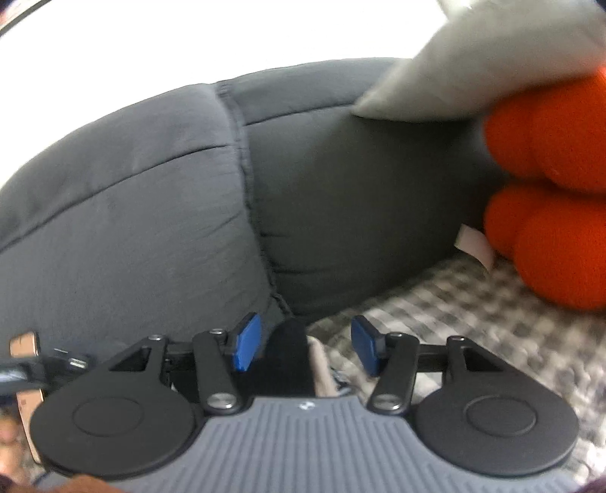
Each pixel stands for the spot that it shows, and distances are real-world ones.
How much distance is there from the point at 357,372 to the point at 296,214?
18.7 centimetres

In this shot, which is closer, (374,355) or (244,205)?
(374,355)

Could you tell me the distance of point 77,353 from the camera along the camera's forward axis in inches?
8.39

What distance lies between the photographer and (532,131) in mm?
180

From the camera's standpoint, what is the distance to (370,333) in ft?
0.34

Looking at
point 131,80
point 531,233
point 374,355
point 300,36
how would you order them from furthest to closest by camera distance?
point 300,36 > point 131,80 > point 531,233 > point 374,355

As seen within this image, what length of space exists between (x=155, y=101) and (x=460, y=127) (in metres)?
0.46

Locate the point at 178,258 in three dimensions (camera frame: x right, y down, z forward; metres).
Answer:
(-0.133, 0.007, 0.278)

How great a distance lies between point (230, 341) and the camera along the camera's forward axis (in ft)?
0.32

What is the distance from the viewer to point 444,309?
25.5 centimetres

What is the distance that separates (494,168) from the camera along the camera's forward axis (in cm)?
34.8

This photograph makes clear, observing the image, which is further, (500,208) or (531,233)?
(500,208)

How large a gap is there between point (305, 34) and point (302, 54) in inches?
2.73

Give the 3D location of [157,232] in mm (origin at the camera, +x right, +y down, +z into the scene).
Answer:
(-159, -21, 276)

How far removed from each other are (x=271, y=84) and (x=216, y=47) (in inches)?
10.28

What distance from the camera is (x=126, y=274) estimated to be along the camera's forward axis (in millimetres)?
254

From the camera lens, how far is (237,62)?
1.668 feet

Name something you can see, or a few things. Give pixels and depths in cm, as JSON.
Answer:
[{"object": "checked sofa cover", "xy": [473, 311], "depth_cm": 23.6}]
